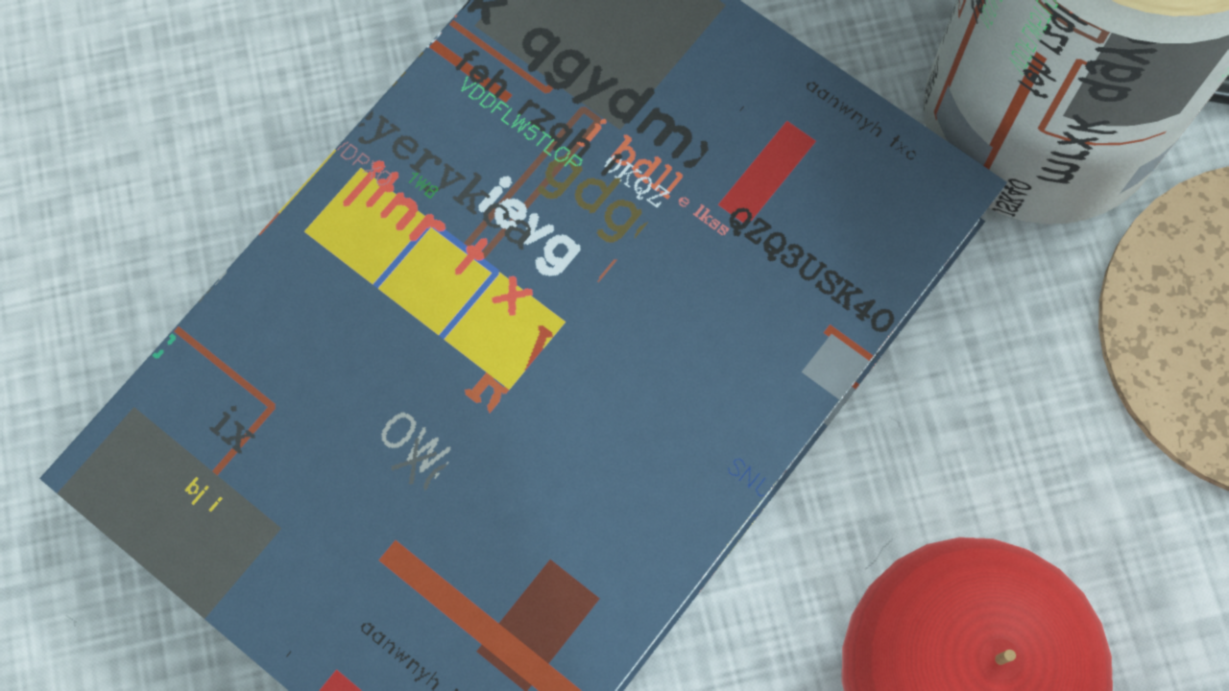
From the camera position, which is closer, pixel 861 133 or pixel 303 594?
pixel 303 594

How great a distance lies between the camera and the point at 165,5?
18.82 inches

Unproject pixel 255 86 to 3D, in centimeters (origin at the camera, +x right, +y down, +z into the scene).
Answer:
(-10.8, -7.8, 47.0)

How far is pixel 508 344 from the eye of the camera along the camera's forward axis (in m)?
0.413

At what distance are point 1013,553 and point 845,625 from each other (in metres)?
0.060

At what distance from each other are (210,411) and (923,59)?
231 millimetres

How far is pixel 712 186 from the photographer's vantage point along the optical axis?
42.4 cm

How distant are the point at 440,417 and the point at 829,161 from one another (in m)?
0.126

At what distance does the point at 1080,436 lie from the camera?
43.3cm

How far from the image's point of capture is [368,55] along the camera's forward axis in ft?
1.547

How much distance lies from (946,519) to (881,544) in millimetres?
19

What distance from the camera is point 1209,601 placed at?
0.419 m

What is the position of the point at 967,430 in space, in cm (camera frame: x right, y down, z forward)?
(9.8, 2.4, 43.4)

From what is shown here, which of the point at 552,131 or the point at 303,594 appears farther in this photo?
the point at 552,131

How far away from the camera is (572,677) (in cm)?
38.8

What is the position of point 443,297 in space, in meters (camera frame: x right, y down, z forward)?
(-0.046, -0.013, 0.417)

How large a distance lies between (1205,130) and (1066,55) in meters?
0.123

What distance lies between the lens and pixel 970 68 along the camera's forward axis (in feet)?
1.310

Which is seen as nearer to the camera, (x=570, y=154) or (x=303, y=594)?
(x=303, y=594)

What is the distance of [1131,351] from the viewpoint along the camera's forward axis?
1.427ft

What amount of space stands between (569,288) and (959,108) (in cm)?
11.5
